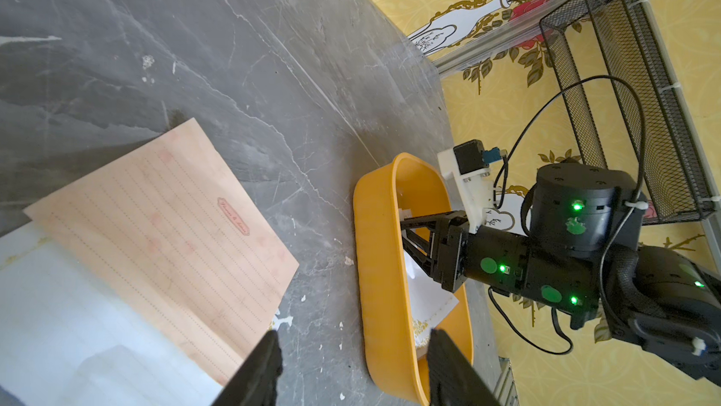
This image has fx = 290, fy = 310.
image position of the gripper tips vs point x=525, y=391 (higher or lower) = higher
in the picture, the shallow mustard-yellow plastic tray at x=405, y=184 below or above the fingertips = above
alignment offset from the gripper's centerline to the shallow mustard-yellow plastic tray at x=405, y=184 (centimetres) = 7.3 to the right, 8.9 down
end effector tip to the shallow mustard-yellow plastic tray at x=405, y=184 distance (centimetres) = 30.5
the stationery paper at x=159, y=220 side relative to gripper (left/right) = left
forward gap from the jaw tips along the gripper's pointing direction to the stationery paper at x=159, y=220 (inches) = 3.2
